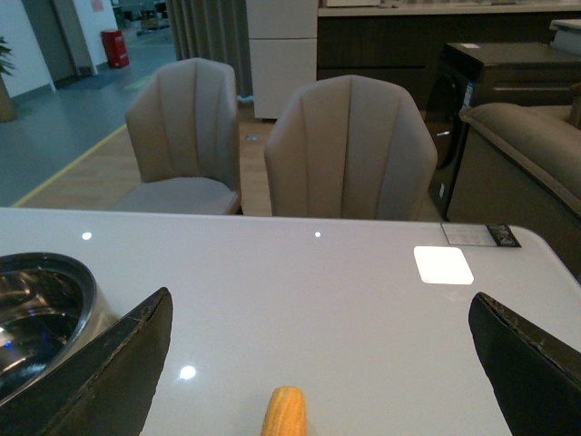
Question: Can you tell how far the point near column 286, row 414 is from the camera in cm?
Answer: 36.4cm

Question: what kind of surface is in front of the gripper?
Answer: a light, glossy tabletop

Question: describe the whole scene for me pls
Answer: The camera looks across a pale, glossy table with dark gripper fingers at both sides of the frame. An orange elongated item lies at the near edge, with a dark container on the left and a white square on the right. Behind the table are two beige upholstered chairs, a sofa and some cabinets in an indoor space.

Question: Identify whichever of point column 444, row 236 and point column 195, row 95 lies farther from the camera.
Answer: point column 195, row 95

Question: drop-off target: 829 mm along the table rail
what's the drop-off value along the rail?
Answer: The drop-off target is 829 mm along the table rail.

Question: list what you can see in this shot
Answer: An orange elongated item, a dark shiny bowl-like container, a white square, two beige chairs, part of a sofa, dark cabinets, a red object in the back and two dark gripper fingers.

